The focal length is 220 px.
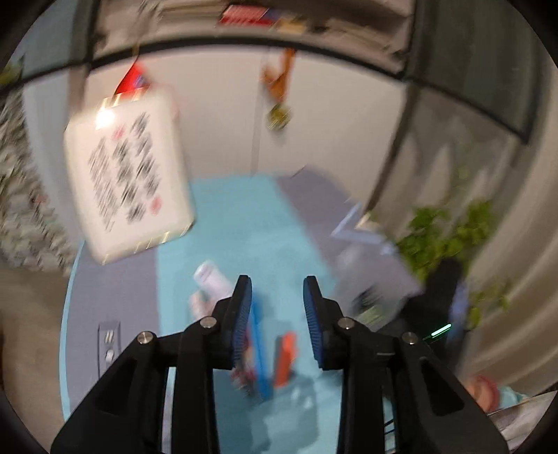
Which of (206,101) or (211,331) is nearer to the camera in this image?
(211,331)

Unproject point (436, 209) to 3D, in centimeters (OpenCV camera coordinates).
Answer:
(44.9, -5.4, 49.6)

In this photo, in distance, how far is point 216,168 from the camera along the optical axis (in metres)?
0.632

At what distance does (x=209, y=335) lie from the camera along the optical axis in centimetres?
7.0

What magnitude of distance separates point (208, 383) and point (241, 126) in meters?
0.624

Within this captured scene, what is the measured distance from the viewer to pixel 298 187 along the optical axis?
0.483m

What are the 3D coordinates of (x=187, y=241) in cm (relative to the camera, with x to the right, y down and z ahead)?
(-15.1, 2.2, 32.5)

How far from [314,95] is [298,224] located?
42.7cm

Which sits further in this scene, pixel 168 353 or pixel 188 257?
pixel 188 257

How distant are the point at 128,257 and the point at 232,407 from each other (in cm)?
26.7

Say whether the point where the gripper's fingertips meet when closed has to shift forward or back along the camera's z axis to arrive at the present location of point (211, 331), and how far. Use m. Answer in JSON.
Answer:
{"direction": "back", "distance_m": 0.060}

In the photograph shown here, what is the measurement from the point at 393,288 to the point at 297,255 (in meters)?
0.170

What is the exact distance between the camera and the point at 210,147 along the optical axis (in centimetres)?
57.8

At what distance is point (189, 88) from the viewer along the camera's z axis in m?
0.437

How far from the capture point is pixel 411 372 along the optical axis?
0.046 m

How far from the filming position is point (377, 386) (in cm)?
4.5

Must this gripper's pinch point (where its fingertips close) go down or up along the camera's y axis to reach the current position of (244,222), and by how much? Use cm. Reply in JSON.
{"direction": "up", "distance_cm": 4.5}

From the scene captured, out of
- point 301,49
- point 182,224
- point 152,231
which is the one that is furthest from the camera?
point 301,49

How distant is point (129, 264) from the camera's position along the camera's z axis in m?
0.271

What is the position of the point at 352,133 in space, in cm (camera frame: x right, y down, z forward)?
(25.5, -33.2, 67.1)

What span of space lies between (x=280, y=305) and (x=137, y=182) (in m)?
0.278

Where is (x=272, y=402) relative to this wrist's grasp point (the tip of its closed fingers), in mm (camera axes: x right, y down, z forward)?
(-8, 153, 43)

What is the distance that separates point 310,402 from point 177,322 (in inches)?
7.29

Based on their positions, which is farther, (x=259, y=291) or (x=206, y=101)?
(x=206, y=101)

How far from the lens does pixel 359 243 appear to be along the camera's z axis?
37.2cm

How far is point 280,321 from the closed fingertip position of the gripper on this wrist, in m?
0.147

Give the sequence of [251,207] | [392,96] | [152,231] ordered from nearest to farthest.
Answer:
1. [152,231]
2. [251,207]
3. [392,96]
